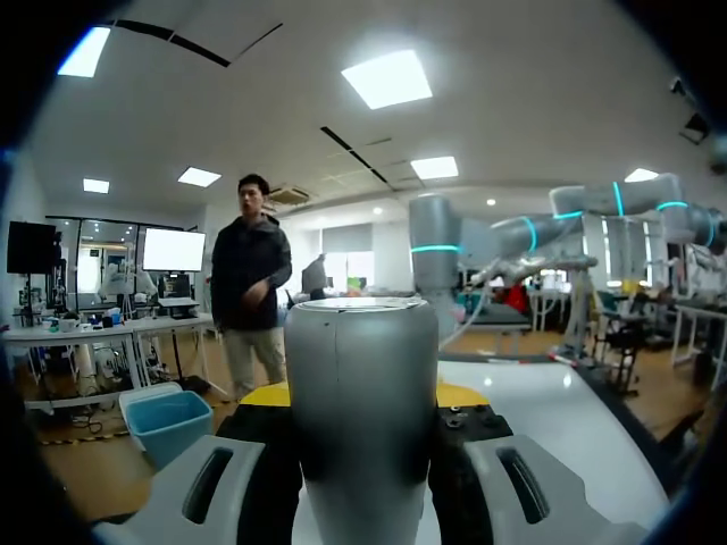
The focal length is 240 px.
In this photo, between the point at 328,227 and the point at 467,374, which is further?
the point at 328,227

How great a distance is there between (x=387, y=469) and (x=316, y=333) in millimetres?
54

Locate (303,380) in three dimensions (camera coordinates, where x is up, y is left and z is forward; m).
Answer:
(-0.032, 0.021, 0.070)

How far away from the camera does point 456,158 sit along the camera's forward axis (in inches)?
109.33

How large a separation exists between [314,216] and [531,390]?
16.900 ft

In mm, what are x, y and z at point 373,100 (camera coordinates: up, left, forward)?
(1564, -35, 1654)

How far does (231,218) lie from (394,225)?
140.10 inches

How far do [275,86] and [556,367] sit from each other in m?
2.495

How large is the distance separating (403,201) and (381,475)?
4.682 m

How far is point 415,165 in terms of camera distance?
3.040 m

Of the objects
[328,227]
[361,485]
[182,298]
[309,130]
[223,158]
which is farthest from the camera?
[328,227]

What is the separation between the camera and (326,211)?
4.840 meters

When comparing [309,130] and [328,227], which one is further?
[328,227]

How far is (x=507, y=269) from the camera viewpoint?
152.1 centimetres

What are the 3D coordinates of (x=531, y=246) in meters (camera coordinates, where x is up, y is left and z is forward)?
(0.076, -0.358, 0.443)

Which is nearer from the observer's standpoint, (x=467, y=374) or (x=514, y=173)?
(x=467, y=374)

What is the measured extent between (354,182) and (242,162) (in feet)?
6.000

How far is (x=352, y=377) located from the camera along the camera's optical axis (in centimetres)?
6.4

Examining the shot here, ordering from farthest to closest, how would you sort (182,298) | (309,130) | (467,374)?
1. (309,130)
2. (182,298)
3. (467,374)

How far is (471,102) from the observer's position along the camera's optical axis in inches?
64.08

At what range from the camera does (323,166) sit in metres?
3.076

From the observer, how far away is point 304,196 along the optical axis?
416.1 centimetres

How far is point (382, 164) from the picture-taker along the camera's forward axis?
10.115 ft
